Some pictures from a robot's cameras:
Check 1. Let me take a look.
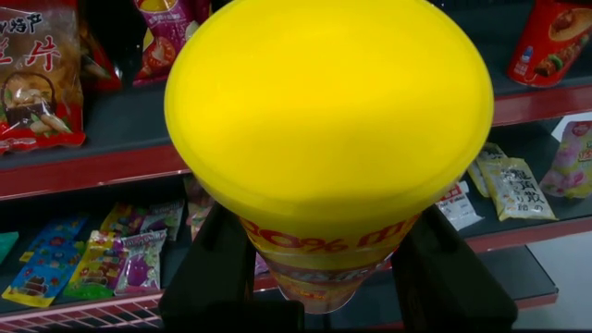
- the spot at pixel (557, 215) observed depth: 73.8 centimetres
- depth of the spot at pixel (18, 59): 39.4 centimetres
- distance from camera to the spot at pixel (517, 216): 73.0 centimetres
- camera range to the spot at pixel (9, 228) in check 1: 83.6 centimetres
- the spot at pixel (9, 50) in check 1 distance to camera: 39.8 centimetres
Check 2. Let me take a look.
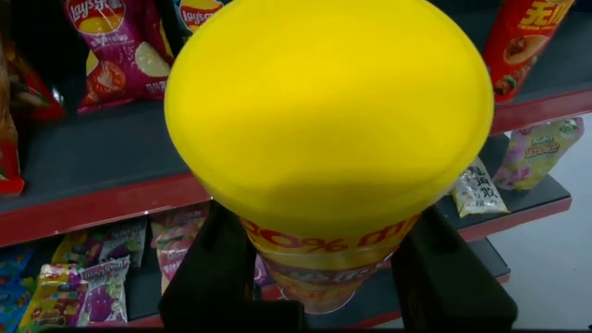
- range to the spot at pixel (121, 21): 40.8 centimetres
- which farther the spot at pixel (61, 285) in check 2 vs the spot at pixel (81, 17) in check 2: the spot at pixel (61, 285) in check 2
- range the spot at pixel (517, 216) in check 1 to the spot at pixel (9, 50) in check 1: 102.1 centimetres
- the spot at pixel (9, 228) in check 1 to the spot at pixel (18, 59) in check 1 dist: 69.1 centimetres
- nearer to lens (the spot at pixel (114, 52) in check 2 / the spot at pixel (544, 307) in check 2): the spot at pixel (114, 52) in check 2
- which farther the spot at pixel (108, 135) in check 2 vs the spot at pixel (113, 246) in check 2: the spot at pixel (113, 246) in check 2
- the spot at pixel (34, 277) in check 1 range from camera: 71.9 centimetres
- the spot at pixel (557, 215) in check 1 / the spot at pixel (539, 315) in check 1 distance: 51.4 centimetres
